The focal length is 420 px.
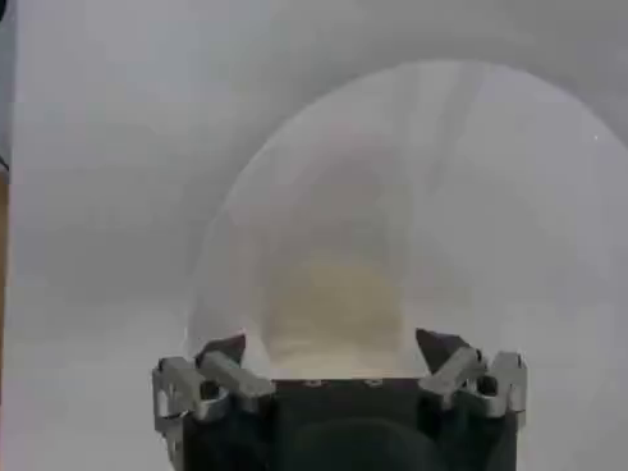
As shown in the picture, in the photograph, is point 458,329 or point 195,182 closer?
point 195,182

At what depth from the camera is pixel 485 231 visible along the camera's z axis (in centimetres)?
26.1

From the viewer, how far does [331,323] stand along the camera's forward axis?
9.71 inches

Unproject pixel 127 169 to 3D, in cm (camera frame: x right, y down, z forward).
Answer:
(-10.2, -3.6, 22.8)

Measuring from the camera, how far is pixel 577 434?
11.04 inches

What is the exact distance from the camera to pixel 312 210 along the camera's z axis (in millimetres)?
239

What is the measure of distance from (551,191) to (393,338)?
0.451 feet

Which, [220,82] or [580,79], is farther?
[580,79]

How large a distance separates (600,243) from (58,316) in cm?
33.3

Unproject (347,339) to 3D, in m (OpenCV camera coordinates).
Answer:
(0.020, 0.062, 0.249)

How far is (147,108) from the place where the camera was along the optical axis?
0.749ft

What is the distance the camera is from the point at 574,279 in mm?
273

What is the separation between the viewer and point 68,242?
8.80 inches

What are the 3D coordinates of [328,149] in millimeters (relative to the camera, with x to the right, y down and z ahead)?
(8, -48, 233)

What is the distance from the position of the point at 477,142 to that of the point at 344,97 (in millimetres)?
87

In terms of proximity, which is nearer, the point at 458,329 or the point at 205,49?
the point at 205,49

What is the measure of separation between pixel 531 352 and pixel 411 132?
0.165 metres

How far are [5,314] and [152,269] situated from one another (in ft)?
0.260

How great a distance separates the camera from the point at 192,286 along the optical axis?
218mm

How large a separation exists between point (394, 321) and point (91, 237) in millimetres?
180

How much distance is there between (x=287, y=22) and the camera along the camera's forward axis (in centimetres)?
24.0
